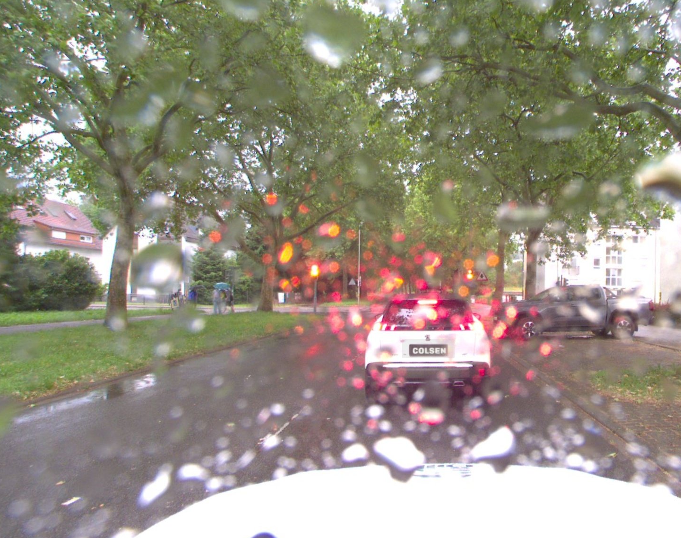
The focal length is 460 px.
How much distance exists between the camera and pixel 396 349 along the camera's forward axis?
6023 mm

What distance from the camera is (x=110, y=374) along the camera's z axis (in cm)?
913

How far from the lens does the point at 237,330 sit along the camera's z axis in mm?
16736

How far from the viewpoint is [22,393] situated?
7.50 meters

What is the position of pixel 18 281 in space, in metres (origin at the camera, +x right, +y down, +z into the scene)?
(-18.05, 0.83, 30.94)

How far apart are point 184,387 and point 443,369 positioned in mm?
4394

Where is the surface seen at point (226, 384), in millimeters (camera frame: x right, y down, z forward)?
(-1795, 1927, 8133)

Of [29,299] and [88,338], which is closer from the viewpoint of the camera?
[88,338]

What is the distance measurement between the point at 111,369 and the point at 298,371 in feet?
11.1

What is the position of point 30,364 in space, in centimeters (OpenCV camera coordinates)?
(-543, 173, 955)

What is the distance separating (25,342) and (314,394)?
29.3ft

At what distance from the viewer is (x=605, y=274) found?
161 feet

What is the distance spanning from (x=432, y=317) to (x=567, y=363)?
4.87 metres

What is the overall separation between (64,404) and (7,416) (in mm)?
816

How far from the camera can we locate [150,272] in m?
55.3

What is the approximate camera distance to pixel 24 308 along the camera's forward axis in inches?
1237

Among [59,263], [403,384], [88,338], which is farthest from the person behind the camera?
[59,263]

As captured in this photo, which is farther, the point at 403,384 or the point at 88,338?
the point at 88,338

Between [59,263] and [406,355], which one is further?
[59,263]

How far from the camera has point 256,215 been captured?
31.4m

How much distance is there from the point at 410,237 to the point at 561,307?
112 feet

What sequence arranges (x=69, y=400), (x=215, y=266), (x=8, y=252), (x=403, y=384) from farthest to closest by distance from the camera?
(x=215, y=266) → (x=8, y=252) → (x=69, y=400) → (x=403, y=384)

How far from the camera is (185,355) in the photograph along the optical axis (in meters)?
11.6
